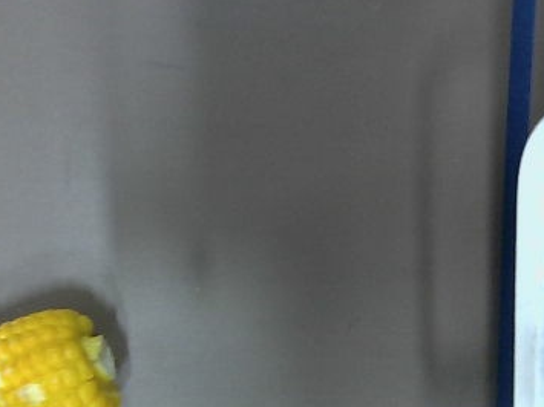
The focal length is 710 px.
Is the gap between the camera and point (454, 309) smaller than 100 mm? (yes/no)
no
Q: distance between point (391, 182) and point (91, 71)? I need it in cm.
12.5 cm
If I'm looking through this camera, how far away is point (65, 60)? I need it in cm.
27.4 cm
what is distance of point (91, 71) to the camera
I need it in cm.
27.5 cm
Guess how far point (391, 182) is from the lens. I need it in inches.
11.5 in
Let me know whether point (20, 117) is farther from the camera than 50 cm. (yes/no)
no
